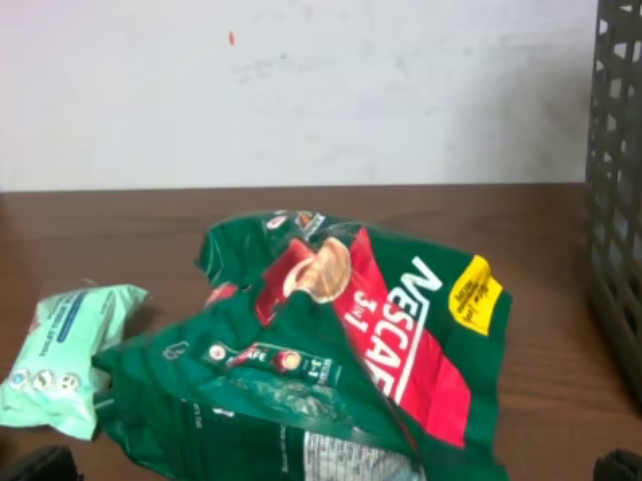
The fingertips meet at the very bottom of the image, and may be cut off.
1. Could you tell me how far to the left or right the mint packet near (54, 380) is from the fingers? Reply in plain English.
Approximately 17.7 centimeters to the left.
2. Forward gap along the gripper's pointing direction between gripper tips and the mint packet near (54, 380)? Reply in plain English.
The mint packet near (54, 380): 19.8 centimeters.
3. How far apart sideways are the gripper tips and the green Nescafe bag near (305, 402), and in what direction? Reply in plain English.
1.3 centimeters to the left, roughly.
4. Along the approach direction, how far must the gripper still advance to reach the green Nescafe bag near (305, 402)? Reply in plain English.
11.7 centimeters or so.
